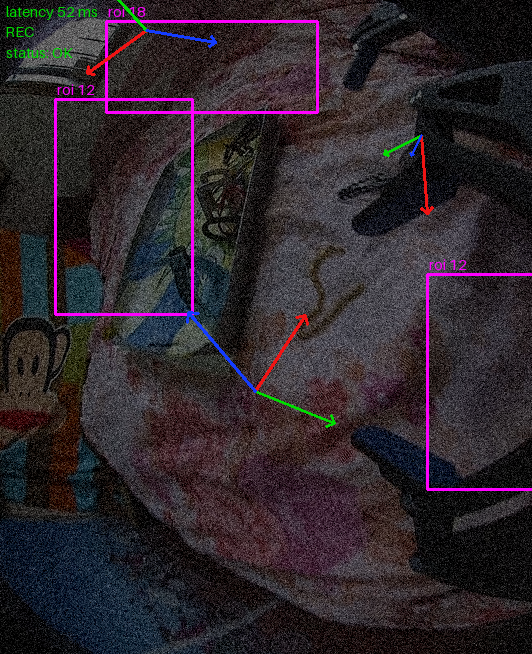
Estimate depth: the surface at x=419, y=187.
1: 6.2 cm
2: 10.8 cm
1
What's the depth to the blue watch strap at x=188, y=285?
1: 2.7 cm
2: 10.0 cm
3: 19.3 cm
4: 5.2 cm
3
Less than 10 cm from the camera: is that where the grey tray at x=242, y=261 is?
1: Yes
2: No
2
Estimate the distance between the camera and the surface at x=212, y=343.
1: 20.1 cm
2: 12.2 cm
1
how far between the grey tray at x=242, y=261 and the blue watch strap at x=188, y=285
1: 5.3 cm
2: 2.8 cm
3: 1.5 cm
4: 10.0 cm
1
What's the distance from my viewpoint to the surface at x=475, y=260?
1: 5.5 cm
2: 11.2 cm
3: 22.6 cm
2
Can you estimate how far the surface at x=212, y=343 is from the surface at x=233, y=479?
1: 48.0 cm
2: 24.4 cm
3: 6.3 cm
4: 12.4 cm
4
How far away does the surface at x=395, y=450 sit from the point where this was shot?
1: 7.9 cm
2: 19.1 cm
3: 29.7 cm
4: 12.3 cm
1
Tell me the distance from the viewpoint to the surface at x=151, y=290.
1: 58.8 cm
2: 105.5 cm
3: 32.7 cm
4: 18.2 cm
3
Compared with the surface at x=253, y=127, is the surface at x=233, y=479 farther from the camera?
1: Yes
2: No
2
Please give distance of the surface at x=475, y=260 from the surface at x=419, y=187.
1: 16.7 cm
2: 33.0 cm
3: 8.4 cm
3
